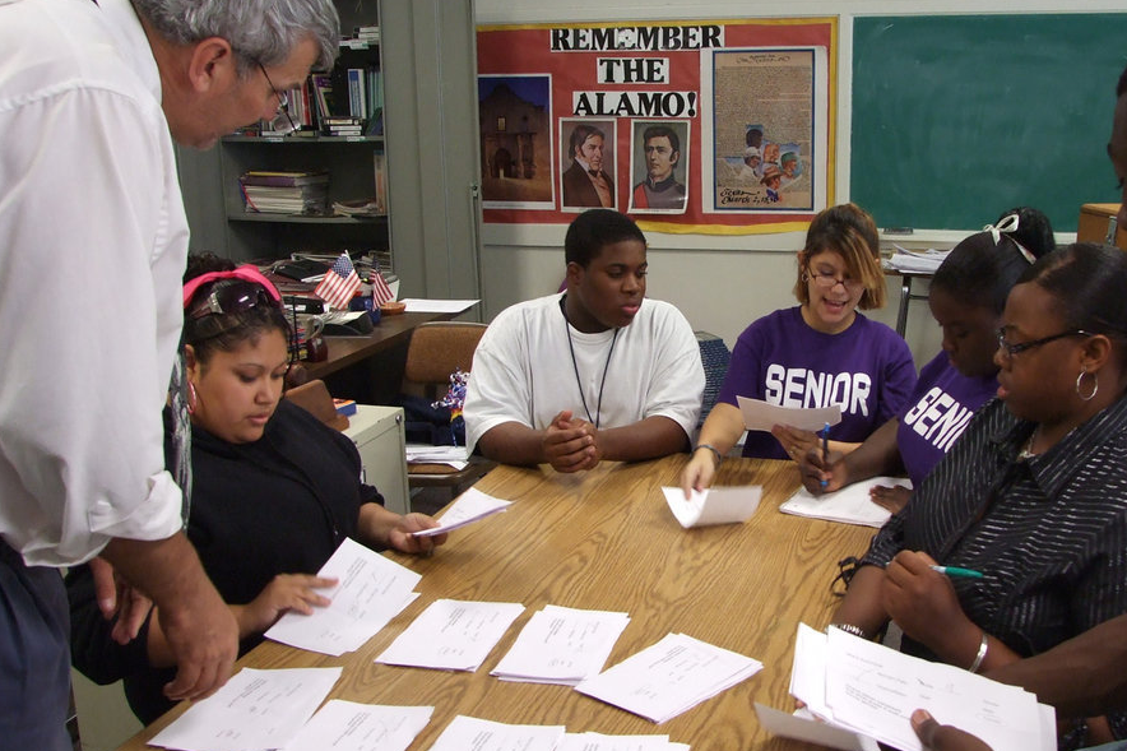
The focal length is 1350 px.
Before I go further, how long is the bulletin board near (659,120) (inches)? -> 46.8
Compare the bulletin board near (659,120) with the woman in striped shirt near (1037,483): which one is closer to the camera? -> woman in striped shirt
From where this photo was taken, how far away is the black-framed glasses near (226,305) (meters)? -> 1.849
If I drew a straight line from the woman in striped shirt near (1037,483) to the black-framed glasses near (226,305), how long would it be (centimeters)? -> 110.4
